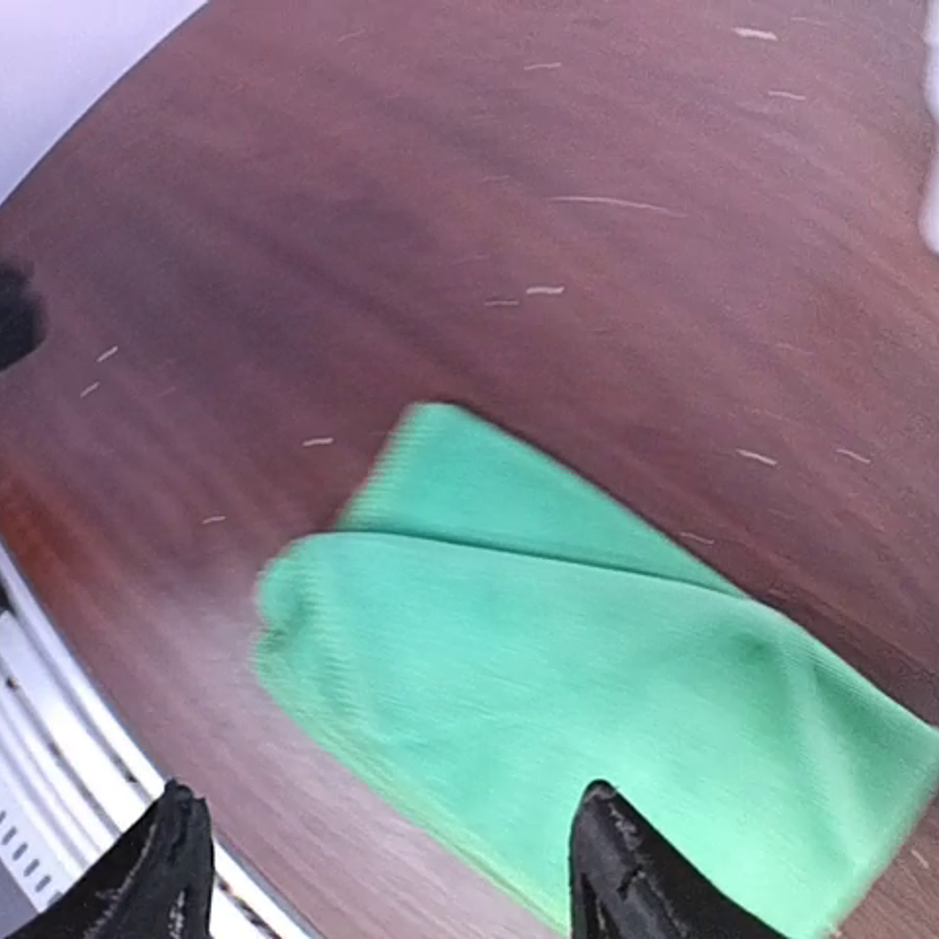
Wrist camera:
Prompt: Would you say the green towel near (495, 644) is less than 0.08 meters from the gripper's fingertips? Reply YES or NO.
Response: NO

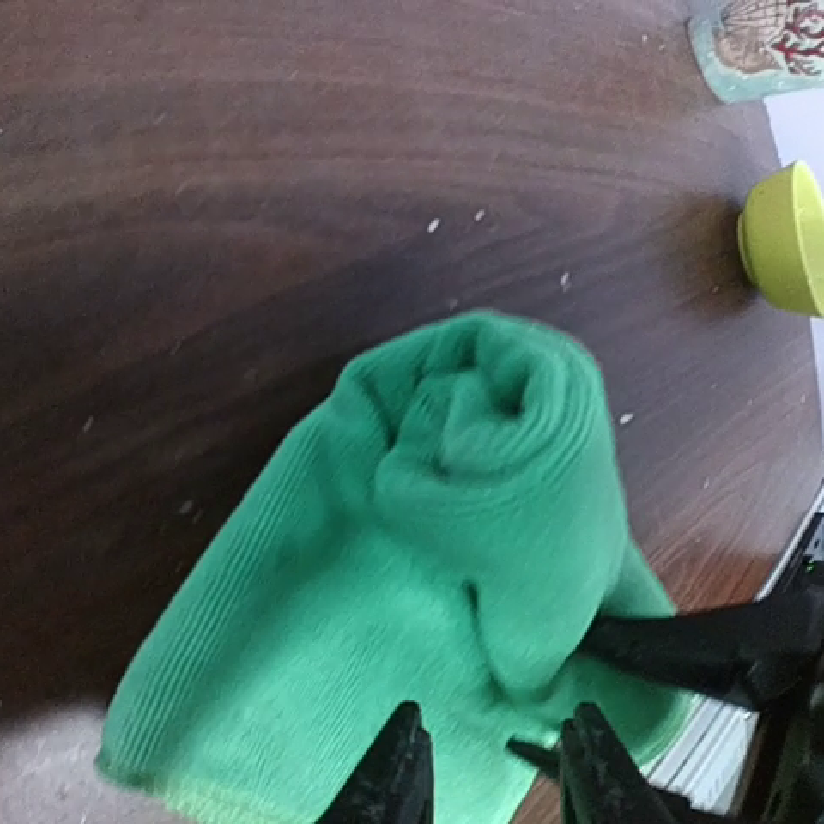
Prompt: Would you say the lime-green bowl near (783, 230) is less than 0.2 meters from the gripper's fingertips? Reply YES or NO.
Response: NO

